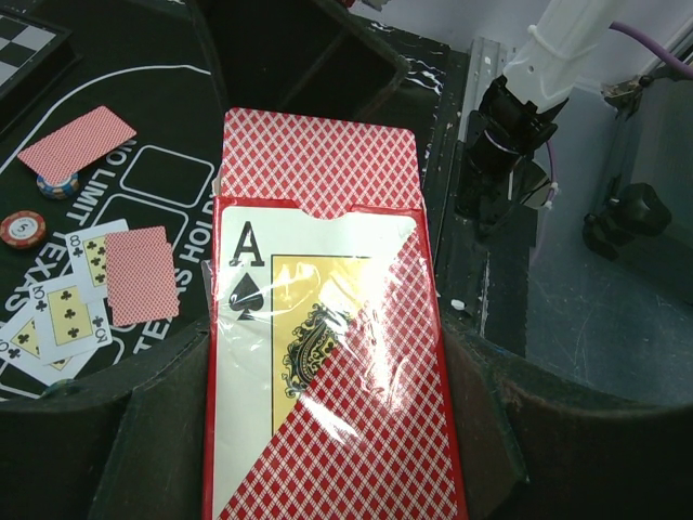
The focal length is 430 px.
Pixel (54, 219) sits 46.0 cm from the camera.
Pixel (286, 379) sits 10.8 cm from the camera.
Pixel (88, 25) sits 60.5 cm from the camera.
